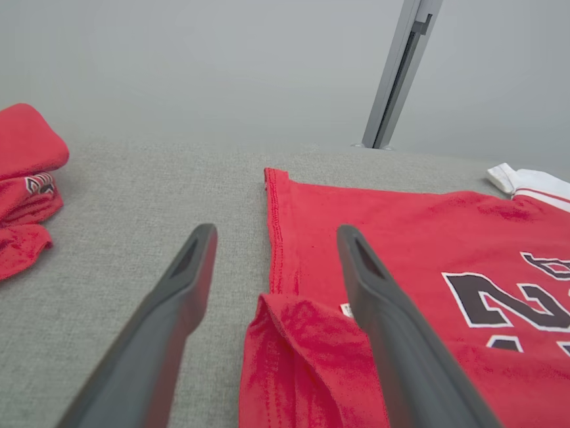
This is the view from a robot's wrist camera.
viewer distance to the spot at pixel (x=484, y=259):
24.5 cm
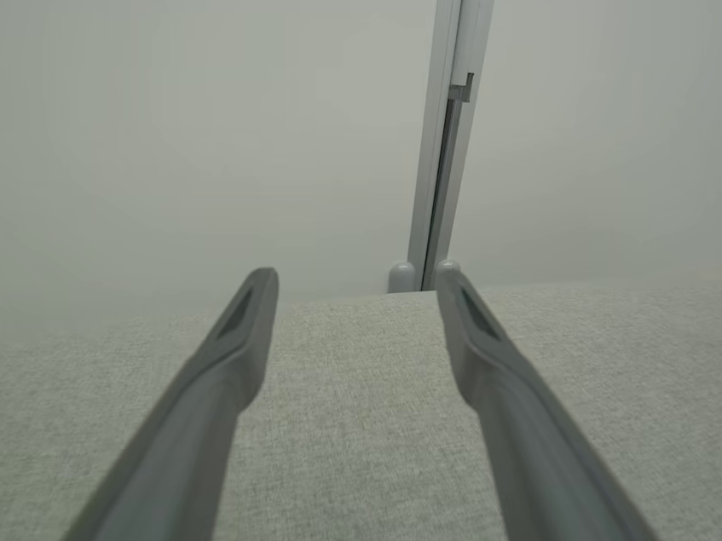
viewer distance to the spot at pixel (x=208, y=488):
6.6 cm
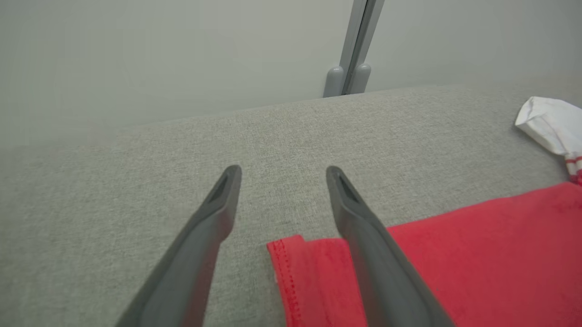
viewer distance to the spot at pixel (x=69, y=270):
12.5 cm
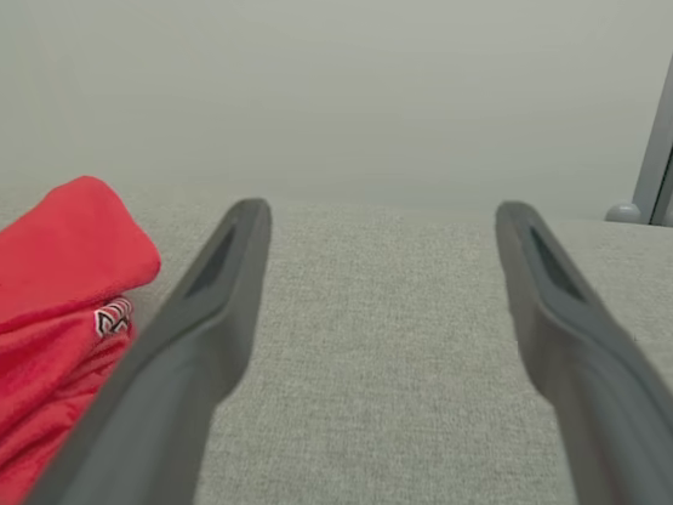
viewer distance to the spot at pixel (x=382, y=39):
62.7 cm
